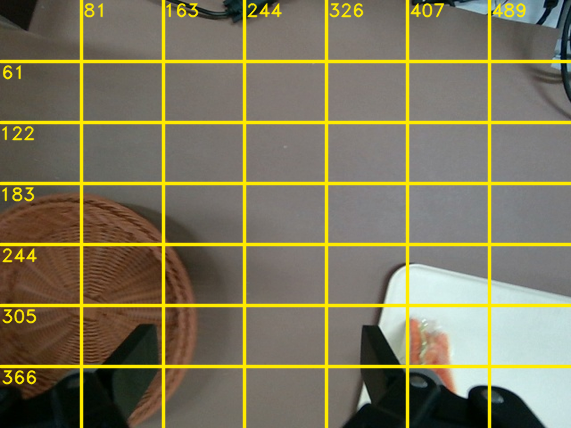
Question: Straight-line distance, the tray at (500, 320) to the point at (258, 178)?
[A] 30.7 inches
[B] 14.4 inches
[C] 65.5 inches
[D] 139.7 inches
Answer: B

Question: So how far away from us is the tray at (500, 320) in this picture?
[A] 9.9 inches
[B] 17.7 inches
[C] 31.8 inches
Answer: B

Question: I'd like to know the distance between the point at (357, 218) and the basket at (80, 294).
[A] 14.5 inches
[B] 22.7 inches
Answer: A

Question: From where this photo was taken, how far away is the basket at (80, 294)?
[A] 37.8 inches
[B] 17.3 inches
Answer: B

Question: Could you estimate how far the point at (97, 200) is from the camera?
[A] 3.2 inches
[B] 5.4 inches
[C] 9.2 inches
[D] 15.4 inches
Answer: D

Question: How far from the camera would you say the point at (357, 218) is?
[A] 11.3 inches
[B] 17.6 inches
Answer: B

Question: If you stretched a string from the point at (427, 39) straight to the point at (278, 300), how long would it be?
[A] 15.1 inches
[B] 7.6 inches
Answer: A

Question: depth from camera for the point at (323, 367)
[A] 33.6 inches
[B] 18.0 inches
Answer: B

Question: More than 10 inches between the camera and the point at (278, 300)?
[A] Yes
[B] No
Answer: A

